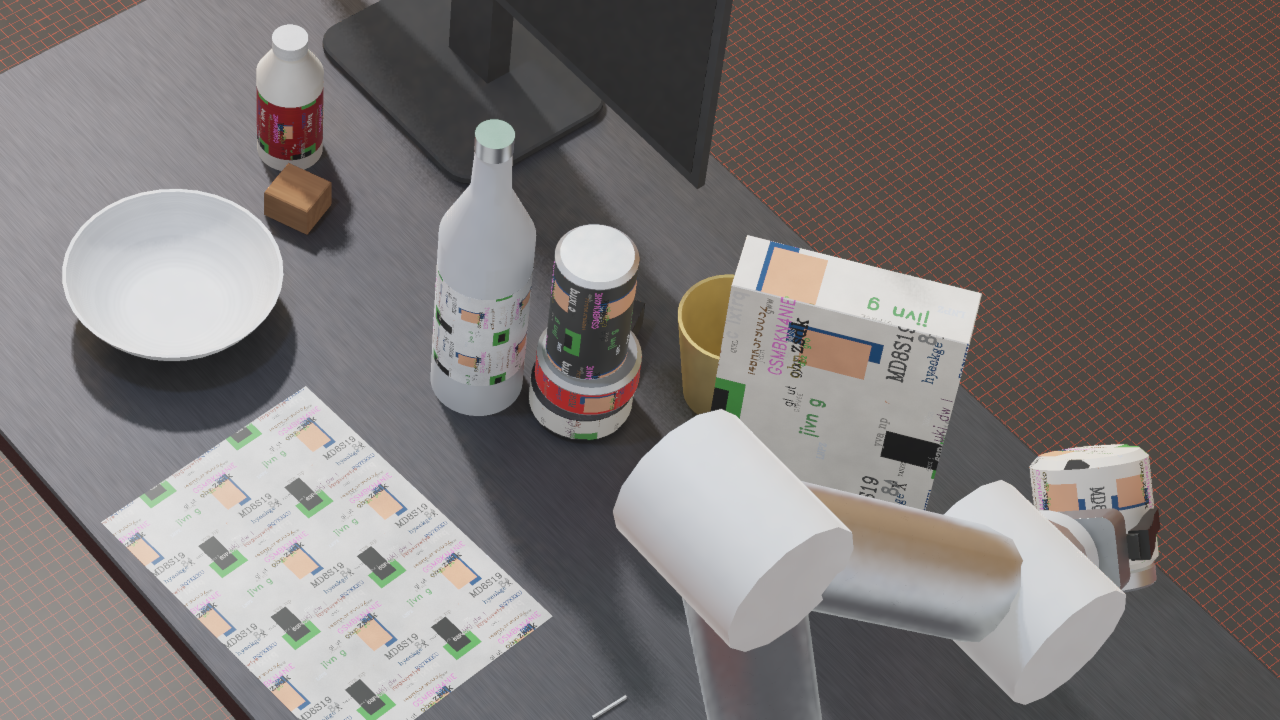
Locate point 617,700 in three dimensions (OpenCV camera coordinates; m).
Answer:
(-0.017, 0.261, 2.508)

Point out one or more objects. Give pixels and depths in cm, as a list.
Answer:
- bowl (172, 274): 272.9 cm
- block (297, 198): 275.7 cm

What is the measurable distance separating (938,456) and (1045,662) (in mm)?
442

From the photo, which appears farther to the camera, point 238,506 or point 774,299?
point 238,506

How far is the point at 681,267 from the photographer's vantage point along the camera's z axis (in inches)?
109.69

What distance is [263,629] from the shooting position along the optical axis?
8.280 ft

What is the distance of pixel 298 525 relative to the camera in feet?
8.487

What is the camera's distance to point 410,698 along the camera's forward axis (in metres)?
2.497

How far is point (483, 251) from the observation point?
2.516 m

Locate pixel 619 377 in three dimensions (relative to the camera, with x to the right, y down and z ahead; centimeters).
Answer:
(-1.6, 1.4, 261.8)

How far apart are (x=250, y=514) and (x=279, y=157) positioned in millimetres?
364

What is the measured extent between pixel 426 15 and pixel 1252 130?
4.276ft

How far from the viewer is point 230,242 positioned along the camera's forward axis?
2.733 meters

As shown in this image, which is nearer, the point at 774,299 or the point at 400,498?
the point at 774,299

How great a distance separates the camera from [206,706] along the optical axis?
324.7cm

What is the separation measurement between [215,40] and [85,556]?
683mm

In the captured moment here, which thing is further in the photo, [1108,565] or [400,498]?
[400,498]

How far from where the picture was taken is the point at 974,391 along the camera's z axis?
357.8cm
